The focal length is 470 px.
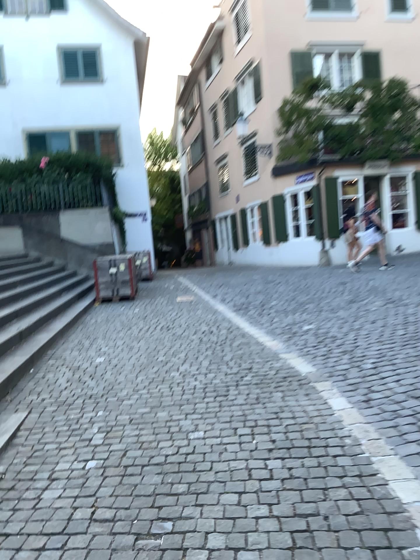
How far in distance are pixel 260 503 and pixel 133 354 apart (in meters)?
2.95

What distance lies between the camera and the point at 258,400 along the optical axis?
352 cm

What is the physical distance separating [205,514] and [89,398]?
6.18ft

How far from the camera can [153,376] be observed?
14.0 feet

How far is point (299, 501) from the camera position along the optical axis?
222 centimetres

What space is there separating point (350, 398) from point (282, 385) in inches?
23.1

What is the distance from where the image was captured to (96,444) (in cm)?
295

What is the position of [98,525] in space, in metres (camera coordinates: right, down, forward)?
(-0.51, 1.15, 2.15)

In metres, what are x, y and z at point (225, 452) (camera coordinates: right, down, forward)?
(0.09, 1.04, 2.72)

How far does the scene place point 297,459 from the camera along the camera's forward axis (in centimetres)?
260

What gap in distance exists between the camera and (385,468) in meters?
2.44

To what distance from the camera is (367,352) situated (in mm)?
4398

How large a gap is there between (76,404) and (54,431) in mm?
466

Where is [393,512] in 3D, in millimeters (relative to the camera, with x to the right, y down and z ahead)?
(819, 1056, 2074)

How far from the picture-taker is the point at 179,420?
10.6ft

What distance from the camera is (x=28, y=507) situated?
2322mm
